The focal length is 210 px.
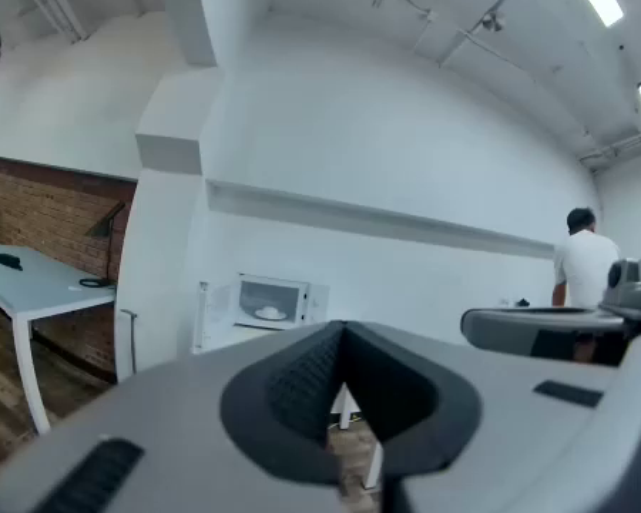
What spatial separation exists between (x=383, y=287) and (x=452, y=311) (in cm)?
63.3

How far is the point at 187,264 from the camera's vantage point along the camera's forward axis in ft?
3.53

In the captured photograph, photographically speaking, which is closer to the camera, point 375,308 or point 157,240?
point 157,240

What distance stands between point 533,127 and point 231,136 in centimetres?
327.2

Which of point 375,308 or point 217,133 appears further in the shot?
point 375,308

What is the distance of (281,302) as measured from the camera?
4.044 ft

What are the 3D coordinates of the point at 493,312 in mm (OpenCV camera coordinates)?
(108, 41, 113)

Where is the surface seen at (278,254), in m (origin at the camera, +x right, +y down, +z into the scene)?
(-0.253, -0.010, 1.303)

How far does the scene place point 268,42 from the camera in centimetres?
111.1

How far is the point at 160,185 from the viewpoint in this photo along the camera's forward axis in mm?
1025

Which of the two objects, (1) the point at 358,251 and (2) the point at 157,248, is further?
(1) the point at 358,251

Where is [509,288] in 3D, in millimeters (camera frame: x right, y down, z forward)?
(1732, 376, 1587)

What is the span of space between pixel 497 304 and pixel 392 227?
4.178ft

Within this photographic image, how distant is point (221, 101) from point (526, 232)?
2.61m

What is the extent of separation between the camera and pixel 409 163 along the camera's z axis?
126.9 cm

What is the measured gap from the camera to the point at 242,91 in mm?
1100

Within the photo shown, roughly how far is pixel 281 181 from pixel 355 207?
1.542ft

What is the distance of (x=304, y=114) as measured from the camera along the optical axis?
3.810 ft

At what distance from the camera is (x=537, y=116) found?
1.45 m

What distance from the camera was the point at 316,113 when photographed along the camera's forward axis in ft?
3.85

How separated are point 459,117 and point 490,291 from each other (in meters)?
1.56
